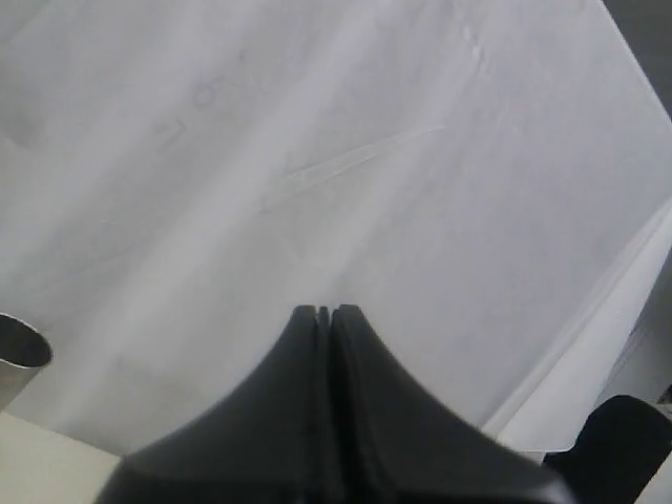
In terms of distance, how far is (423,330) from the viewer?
0.914 m

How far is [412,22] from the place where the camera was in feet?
2.472

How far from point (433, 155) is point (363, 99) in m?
0.155

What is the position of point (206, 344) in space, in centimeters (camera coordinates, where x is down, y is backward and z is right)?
(16.8, -75.0, -18.5)

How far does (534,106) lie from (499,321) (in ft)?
1.305

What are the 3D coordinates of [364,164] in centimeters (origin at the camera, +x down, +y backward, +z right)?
(-9.8, -78.2, 4.7)

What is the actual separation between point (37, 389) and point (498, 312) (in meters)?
0.756

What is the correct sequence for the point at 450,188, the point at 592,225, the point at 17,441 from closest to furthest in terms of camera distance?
the point at 17,441 → the point at 450,188 → the point at 592,225

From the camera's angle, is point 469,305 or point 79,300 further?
point 469,305

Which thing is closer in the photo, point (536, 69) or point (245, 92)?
point (245, 92)

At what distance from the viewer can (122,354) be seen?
27.66 inches

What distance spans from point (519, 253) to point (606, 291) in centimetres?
27.9

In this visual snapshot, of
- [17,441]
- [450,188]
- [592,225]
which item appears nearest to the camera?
[17,441]

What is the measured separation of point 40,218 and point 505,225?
72.4cm

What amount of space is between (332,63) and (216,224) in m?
0.274

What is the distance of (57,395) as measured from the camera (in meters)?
0.681

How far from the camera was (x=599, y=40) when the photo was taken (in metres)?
0.903

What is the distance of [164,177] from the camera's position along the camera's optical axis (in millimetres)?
666

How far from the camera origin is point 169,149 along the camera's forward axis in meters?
0.660

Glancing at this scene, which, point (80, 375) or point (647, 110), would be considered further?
point (647, 110)

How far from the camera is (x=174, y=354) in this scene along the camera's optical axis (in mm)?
734

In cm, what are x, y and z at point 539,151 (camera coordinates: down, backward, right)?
(-13.5, -91.3, 36.1)

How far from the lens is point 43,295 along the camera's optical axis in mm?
643
